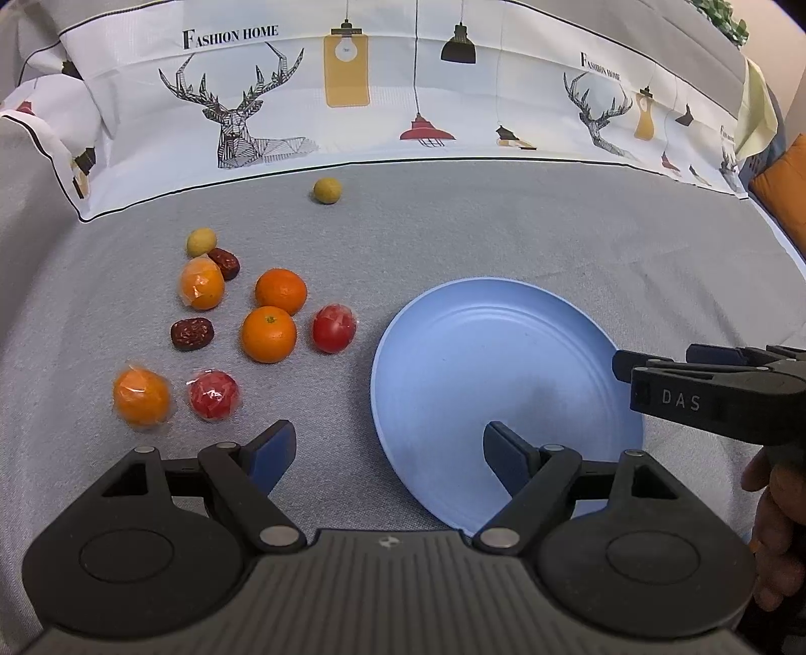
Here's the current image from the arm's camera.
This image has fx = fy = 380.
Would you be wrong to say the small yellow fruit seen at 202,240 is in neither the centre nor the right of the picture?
No

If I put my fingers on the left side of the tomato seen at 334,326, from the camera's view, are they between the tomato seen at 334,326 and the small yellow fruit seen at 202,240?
Yes

